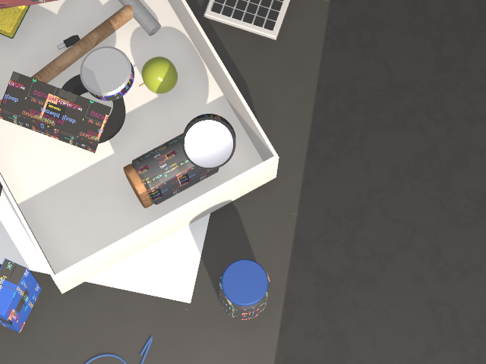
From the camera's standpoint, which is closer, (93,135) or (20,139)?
(93,135)

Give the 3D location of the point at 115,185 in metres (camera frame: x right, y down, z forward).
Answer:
(-0.212, 0.006, 2.237)

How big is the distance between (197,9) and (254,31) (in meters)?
0.106

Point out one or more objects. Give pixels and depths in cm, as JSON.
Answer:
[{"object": "can", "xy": [107, 73], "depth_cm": 219.4}]

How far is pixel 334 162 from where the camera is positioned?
3177mm

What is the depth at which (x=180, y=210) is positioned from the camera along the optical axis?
2.107 meters

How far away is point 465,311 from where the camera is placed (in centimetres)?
308.9

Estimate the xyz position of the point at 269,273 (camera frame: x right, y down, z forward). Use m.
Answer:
(0.044, 0.149, 2.205)

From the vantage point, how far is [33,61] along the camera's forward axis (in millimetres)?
2291

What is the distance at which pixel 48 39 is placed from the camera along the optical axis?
230.2cm

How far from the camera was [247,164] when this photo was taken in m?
2.249

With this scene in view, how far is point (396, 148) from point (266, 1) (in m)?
0.963

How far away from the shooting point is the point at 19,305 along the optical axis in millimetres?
2085

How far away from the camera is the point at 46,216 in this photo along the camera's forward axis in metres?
2.221

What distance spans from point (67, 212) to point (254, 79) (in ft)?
1.270

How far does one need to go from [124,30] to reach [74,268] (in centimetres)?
45.6

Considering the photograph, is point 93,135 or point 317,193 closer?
point 93,135

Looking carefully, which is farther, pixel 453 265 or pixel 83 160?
pixel 453 265
